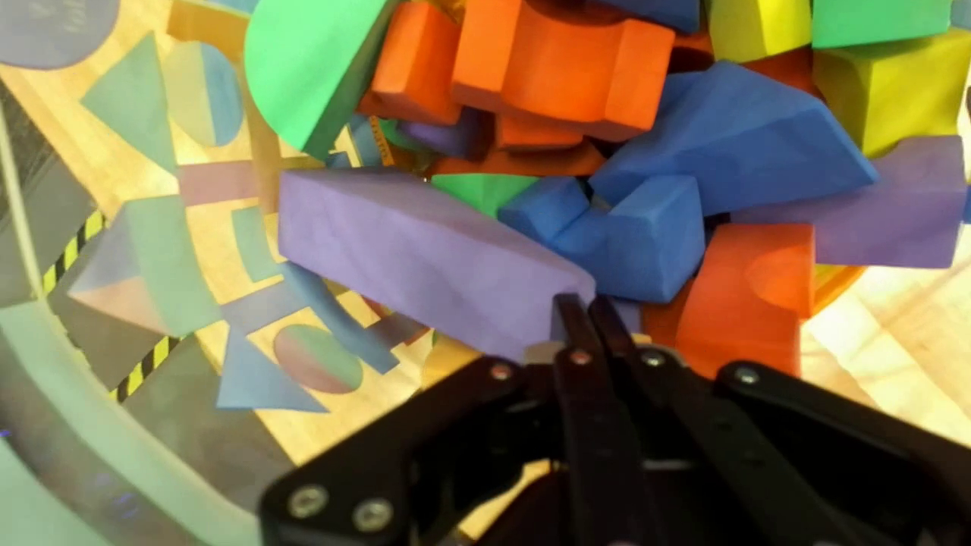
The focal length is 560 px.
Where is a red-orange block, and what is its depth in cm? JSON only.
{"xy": [740, 291], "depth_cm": 16.6}
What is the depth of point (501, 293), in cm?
18.1
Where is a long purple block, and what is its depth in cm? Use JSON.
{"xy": [425, 254], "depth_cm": 18.7}
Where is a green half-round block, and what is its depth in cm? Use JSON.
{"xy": [308, 69], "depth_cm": 18.1}
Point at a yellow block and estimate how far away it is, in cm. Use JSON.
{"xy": [896, 90], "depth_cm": 15.9}
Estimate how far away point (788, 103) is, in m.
0.149
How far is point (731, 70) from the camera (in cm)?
16.5
